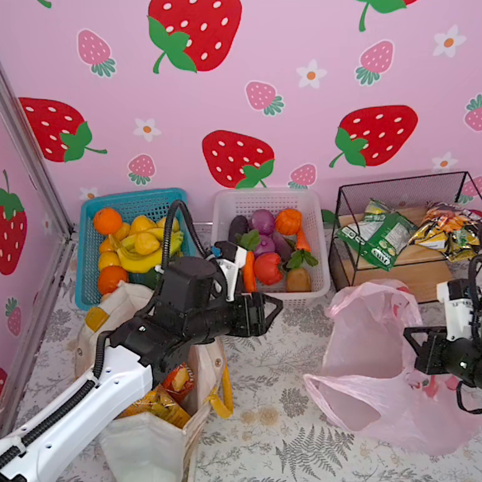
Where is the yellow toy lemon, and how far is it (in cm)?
(146, 244), 109.5 cm
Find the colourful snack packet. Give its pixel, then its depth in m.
(458, 232), 0.924 m
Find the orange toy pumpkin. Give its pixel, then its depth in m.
(289, 221), 1.167 m
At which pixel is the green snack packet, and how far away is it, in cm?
(381, 237), 93.6 cm
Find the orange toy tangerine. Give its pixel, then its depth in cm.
(108, 221), 114.8 cm
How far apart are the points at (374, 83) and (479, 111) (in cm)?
26.1
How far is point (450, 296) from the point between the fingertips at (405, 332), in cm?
11.6
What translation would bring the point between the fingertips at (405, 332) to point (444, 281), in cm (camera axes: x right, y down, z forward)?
3.6, -8.9, -7.5
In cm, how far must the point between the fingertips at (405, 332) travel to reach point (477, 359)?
15.7
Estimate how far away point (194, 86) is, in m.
0.964
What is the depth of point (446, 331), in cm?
67.9
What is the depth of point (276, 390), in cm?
94.5
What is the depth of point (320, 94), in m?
0.993
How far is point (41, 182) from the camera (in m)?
1.124
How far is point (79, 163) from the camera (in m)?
1.121
